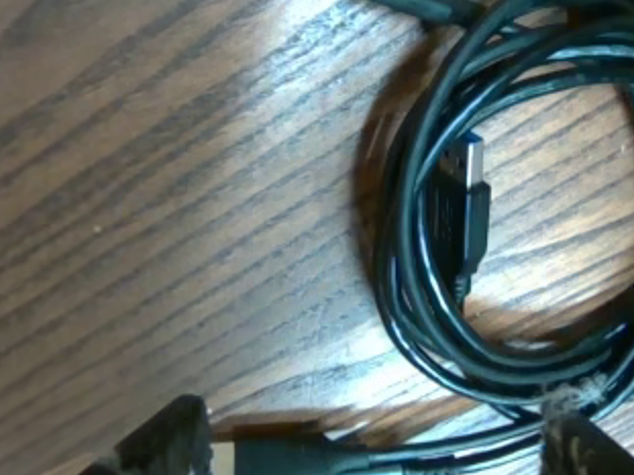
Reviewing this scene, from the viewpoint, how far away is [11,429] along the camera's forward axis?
7.09 inches

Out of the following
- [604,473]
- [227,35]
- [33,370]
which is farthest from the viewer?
[33,370]

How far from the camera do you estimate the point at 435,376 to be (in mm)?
181

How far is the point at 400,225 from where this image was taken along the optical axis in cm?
15.7

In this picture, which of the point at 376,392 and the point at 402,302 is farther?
the point at 376,392

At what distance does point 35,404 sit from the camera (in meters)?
0.178

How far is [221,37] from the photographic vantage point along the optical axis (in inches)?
6.07

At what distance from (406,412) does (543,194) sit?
7.5cm

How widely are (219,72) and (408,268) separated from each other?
6.5 cm

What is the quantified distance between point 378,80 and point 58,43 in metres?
0.073

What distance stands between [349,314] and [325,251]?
0.066ft

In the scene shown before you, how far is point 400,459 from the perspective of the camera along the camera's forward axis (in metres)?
0.194

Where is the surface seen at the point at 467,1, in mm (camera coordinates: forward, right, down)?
(154, 36, -57)

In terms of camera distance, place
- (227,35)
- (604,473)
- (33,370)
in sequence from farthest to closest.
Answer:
1. (33,370)
2. (227,35)
3. (604,473)

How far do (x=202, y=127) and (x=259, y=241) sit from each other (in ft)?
0.106

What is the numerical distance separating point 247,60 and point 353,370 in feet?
0.294

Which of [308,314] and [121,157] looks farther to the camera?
[308,314]

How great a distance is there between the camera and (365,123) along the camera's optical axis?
0.543ft

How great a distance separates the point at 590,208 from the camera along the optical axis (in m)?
0.183

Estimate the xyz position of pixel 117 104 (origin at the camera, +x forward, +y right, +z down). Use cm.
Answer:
(15.6, -4.6, -3.1)

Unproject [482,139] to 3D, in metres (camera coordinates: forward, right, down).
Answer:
(0.156, 0.040, -0.024)

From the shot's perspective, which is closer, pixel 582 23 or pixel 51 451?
pixel 582 23

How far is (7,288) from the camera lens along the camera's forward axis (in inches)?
6.59
